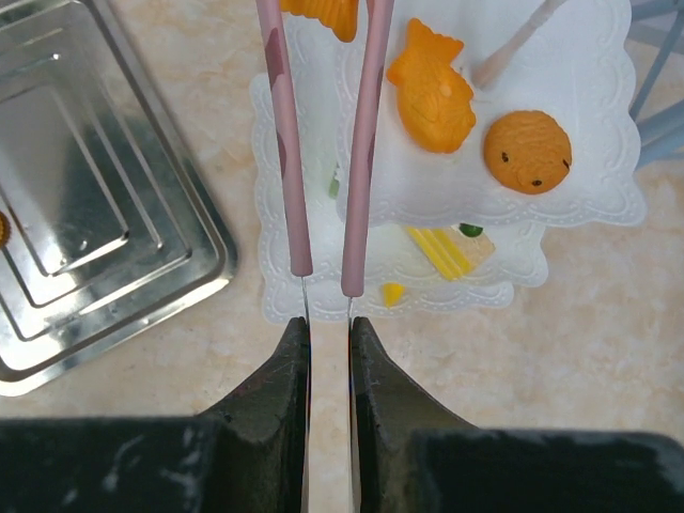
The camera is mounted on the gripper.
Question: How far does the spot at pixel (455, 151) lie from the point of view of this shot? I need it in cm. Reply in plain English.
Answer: 21.0 centimetres from the camera.

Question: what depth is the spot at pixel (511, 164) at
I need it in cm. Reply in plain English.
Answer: Roughly 21.2 centimetres.

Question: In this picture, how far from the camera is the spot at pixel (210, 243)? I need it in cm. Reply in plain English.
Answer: 45.5 centimetres from the camera.

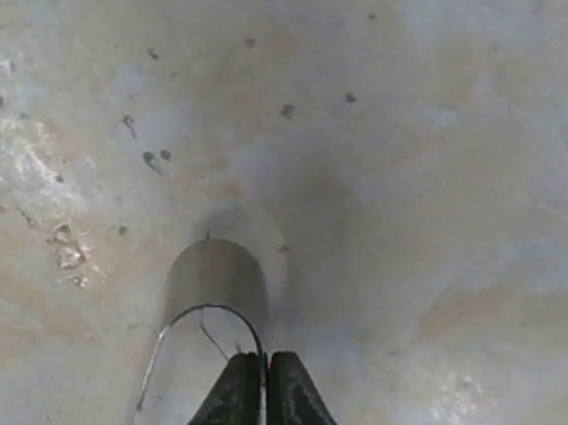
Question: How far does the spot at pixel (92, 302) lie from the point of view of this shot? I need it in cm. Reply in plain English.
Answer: 15.5 centimetres from the camera.

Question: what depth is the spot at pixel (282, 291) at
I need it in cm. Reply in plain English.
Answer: Roughly 14.8 centimetres.

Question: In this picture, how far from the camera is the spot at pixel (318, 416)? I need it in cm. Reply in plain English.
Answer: 10.6 centimetres from the camera.

